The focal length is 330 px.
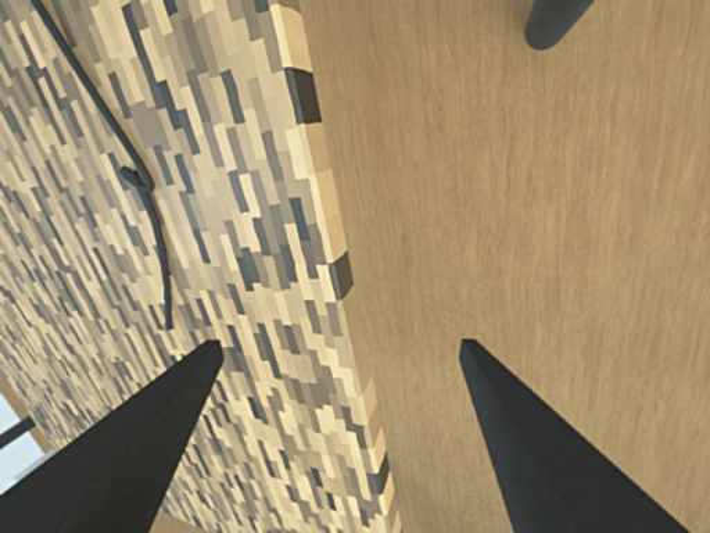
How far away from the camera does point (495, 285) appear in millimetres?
1043

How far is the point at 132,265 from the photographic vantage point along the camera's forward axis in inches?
13.06

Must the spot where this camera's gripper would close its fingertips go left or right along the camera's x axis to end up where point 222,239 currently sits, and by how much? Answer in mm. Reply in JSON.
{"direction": "left", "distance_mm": 103}

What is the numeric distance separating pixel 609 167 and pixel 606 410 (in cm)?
78.1

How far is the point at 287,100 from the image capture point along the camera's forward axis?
204mm

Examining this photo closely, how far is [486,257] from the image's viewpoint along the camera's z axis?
1.019 meters

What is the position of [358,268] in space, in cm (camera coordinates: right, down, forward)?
(1.3, 0.8, 120.7)

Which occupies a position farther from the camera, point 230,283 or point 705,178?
point 705,178

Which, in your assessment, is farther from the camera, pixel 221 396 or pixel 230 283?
pixel 221 396

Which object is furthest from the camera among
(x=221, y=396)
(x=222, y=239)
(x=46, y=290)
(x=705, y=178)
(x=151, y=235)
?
(x=705, y=178)

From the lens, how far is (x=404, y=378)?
1334 millimetres

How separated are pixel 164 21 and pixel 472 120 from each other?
838mm

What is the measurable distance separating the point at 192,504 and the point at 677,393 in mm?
1292

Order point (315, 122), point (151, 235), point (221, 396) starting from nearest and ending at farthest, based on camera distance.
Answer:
point (315, 122)
point (151, 235)
point (221, 396)

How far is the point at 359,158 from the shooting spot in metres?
1.043

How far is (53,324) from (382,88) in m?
0.907

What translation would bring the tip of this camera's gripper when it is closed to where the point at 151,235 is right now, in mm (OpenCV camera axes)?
(-180, -66, 155)

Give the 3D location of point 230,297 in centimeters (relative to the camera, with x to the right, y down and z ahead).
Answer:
(-11.2, 2.8, 29.6)

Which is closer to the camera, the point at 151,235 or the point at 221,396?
the point at 151,235

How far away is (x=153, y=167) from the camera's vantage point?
0.268 meters

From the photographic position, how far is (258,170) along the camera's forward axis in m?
0.232

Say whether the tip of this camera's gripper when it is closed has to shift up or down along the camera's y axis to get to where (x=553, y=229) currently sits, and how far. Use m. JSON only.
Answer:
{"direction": "up", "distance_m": 0.140}

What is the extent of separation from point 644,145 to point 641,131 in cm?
3.3

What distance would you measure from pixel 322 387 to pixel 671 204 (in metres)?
0.983

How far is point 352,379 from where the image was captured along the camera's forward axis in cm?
28.0

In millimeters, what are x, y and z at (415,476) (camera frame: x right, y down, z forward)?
(284, 990, 1549)

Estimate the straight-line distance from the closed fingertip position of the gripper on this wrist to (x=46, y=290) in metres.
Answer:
0.475
